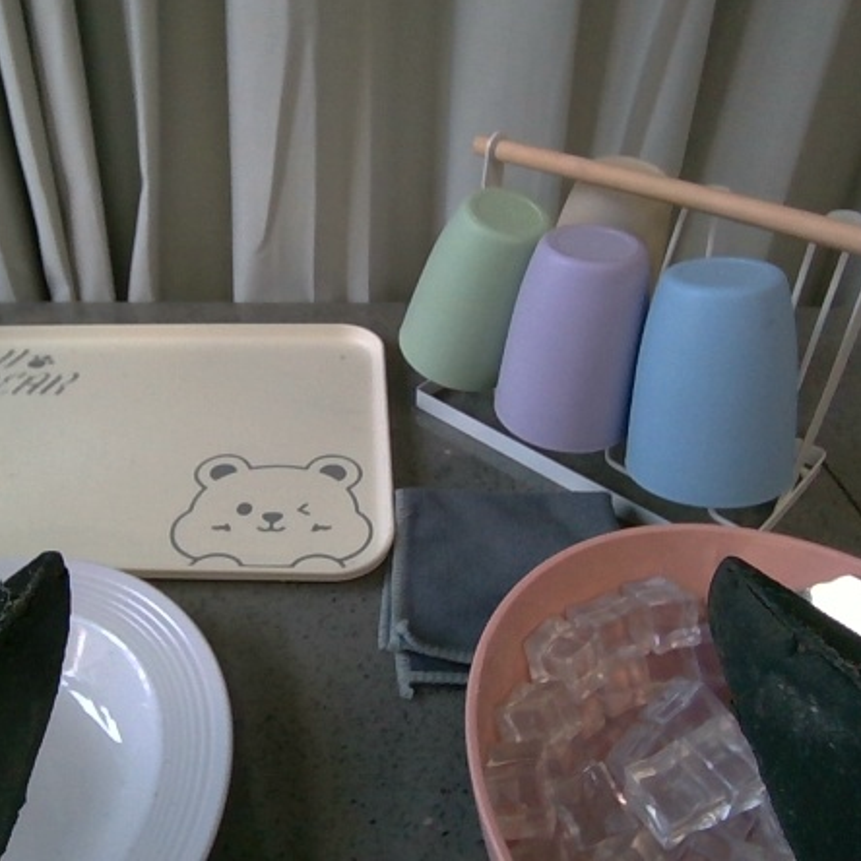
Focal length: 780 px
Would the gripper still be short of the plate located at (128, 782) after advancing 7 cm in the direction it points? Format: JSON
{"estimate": true}
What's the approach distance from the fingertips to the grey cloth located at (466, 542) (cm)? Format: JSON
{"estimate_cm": 24.4}
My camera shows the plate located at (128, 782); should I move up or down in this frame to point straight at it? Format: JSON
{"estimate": "down"}
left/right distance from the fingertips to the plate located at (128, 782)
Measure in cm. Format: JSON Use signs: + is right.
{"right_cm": -8.9}
